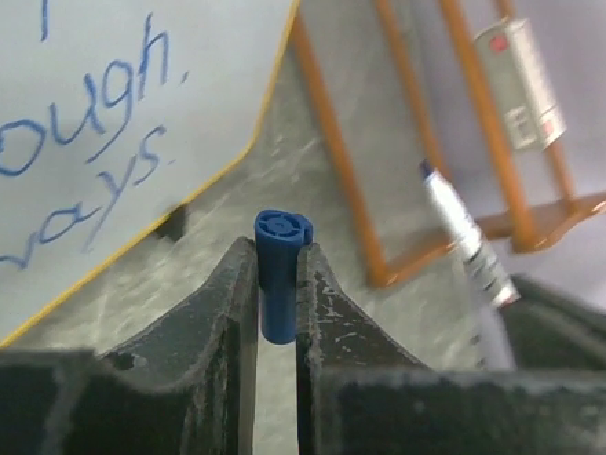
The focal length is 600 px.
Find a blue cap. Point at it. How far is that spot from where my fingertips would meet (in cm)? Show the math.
Where the fingertips would meet: at (282, 255), depth ~ 14.9 cm
Blue cap: at (278, 235), depth ~ 14.0 cm
Forward = object depth - fingertip depth = 14.0 - 14.9 = -0.9 cm
Right of the fingertips ~ 0.0 cm
Down from the fingertips ~ -0.6 cm
Total distance = sqrt(forward**2 + right**2 + down**2) = sqrt((-0.9)**2 + 0.0**2 + (-0.6)**2) = 1.1 cm
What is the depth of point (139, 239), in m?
0.391
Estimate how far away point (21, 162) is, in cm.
25.1
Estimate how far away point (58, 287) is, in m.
0.337
